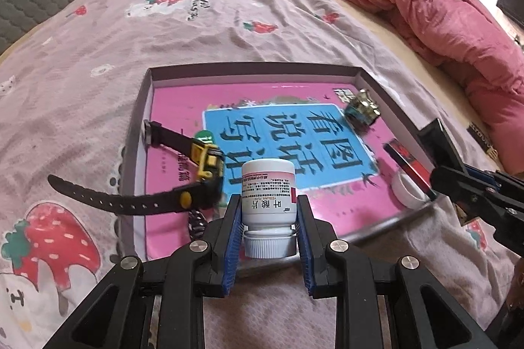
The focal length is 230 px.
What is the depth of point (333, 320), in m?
0.133
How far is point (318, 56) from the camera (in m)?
0.401
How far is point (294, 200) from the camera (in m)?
0.108
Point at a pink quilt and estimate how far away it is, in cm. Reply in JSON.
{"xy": [446, 25], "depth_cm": 48.1}
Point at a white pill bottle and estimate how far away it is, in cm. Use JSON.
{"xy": [267, 179], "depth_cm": 10.5}
